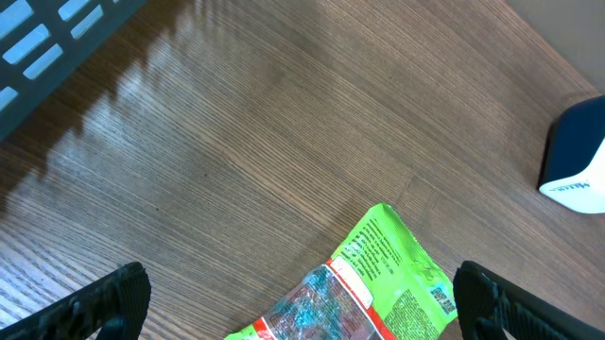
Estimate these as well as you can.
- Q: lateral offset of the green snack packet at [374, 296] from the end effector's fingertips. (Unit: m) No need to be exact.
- 0.06 metres to the right
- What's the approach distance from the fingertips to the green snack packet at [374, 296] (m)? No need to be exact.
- 0.11 metres
